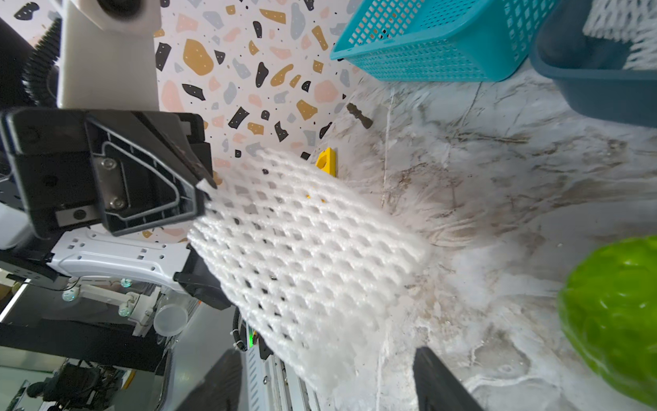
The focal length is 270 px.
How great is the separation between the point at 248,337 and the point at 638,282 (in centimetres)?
49.5

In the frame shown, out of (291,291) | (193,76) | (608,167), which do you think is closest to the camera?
(291,291)

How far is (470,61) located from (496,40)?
0.031 m

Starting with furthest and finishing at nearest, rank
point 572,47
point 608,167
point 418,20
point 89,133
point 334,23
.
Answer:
point 334,23, point 418,20, point 572,47, point 608,167, point 89,133

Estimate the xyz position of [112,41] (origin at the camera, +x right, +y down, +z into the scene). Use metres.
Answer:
(-0.114, -0.080, 0.141)

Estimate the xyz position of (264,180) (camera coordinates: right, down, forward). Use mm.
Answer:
(-29, -11, 121)

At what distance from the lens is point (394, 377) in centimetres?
24.3

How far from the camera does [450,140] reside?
32.4cm

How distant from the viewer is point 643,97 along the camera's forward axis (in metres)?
0.160

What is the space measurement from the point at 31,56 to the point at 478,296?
1.129 ft

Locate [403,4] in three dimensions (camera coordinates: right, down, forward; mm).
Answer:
(142, -352, 510)

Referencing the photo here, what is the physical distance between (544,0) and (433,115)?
14.3 centimetres

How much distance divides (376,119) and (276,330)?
43.8 centimetres

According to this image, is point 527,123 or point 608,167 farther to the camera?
point 527,123

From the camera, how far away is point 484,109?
1.002 feet

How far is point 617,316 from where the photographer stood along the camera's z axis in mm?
115

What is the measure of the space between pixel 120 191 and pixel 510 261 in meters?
0.274

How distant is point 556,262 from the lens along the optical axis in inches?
7.55

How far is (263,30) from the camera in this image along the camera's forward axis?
59.7 cm

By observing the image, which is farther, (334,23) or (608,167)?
(334,23)

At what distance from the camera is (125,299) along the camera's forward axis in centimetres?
116.8

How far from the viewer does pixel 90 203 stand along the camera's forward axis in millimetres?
154

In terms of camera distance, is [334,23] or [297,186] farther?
[334,23]
